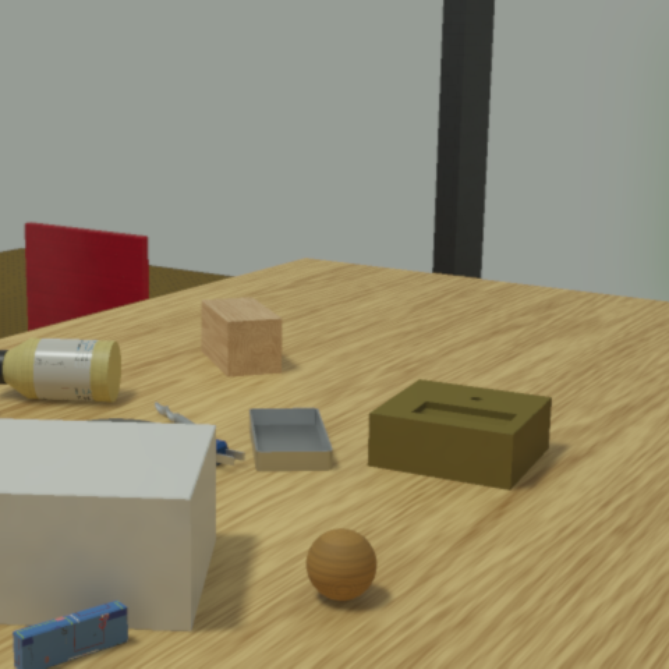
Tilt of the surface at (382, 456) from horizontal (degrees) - 90°
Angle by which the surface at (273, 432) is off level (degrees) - 0°
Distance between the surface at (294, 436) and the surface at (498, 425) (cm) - 17.3 cm
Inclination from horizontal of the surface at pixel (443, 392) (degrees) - 0°
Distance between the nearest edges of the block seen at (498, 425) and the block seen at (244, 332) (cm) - 19.8 cm
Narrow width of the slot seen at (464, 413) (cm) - 3.2 cm
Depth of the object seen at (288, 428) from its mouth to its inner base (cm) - 1.3 cm
